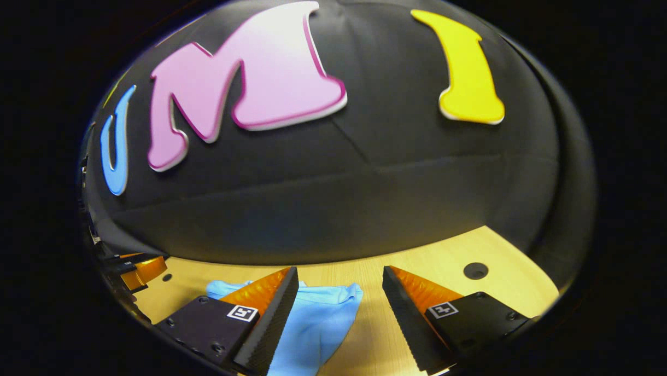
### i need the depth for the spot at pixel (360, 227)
28.3 cm.

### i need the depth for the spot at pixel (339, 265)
34.0 cm.

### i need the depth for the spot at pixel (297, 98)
18.8 cm.

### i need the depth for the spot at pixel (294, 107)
19.3 cm.

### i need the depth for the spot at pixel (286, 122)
20.0 cm.

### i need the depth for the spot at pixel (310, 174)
23.5 cm.

